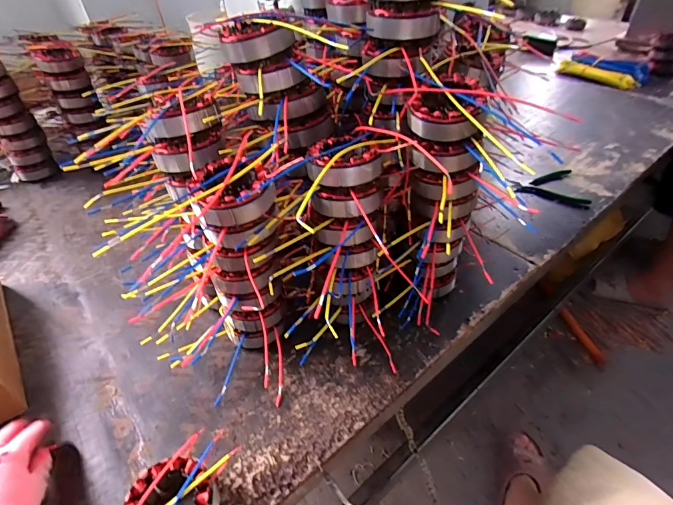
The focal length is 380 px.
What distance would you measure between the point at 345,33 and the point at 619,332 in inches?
44.90

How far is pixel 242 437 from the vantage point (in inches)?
17.63

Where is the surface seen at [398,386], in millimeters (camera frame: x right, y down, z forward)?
(80, 173, 486)

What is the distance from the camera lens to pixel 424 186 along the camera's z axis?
466mm

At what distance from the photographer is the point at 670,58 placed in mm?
1212

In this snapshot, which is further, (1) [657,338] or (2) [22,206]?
(1) [657,338]

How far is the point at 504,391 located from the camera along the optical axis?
3.310 ft

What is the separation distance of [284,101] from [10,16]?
1.73 m

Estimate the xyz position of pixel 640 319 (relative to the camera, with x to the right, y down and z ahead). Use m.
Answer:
(0.898, 0.198, 1.118)

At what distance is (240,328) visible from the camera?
1.664ft

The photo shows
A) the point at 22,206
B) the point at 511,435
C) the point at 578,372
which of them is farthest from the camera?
the point at 578,372

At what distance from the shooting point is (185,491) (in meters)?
0.37

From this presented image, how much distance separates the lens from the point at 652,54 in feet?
4.02

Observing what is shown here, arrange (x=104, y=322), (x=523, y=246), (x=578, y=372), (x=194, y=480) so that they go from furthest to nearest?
(x=578, y=372), (x=523, y=246), (x=104, y=322), (x=194, y=480)

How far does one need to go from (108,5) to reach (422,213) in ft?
4.64

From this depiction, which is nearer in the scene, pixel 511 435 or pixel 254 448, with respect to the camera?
pixel 254 448

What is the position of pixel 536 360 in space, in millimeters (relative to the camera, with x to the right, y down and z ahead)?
(563, 303, 1063)

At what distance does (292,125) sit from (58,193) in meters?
0.71

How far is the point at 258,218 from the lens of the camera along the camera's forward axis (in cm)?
39.7

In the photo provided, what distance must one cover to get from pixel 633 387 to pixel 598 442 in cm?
19.8

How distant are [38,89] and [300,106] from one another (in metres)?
0.77

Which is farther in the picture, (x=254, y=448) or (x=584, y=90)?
(x=584, y=90)

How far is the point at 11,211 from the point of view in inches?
32.16
